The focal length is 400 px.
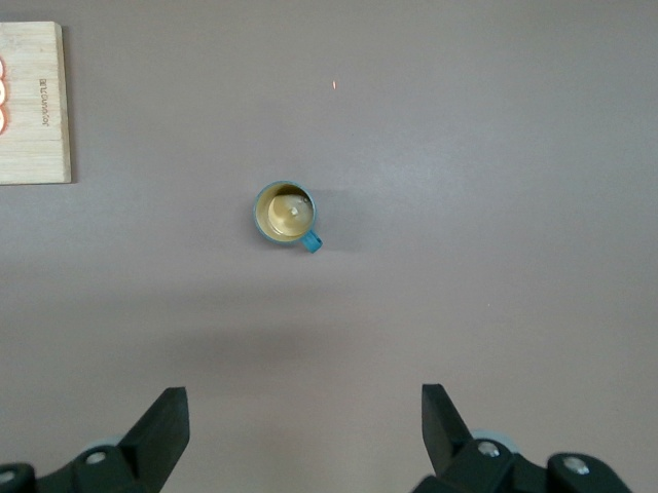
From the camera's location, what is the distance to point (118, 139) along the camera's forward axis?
2.042 ft

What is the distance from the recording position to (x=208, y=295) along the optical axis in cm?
63.6

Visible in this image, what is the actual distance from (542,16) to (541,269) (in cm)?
38.3

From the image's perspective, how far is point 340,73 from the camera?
607mm

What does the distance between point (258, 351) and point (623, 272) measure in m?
0.59

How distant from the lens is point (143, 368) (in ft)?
2.12

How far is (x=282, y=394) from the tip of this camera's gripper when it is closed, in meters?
0.52

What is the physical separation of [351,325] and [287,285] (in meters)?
0.12

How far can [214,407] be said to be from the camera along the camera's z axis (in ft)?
2.12

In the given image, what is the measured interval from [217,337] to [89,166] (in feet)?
1.11

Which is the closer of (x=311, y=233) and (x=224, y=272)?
(x=311, y=233)

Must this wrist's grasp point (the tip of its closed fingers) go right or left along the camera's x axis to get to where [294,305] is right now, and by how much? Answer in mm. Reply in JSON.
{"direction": "left", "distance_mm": 48}

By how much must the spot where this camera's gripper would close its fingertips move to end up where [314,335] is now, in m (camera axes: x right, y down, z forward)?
(-0.017, 0.080, 0.471)

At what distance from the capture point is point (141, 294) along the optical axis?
0.64 m

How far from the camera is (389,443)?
0.64 m

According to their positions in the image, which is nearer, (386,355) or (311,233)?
(311,233)

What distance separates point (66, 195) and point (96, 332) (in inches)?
8.89

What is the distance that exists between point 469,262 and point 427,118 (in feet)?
0.76

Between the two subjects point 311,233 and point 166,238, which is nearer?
point 311,233

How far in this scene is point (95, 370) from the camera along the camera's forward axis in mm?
649

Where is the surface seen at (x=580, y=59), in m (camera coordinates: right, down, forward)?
(0.376, -0.286, 0.595)

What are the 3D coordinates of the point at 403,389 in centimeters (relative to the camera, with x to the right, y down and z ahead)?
(11.5, 22.8, 63.7)

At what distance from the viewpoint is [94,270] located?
2.094 ft

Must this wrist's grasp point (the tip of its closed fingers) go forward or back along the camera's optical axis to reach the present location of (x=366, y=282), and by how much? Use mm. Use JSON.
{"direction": "forward", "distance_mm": 464}

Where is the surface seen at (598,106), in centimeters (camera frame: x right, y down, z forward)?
(40.6, -21.6, 59.9)
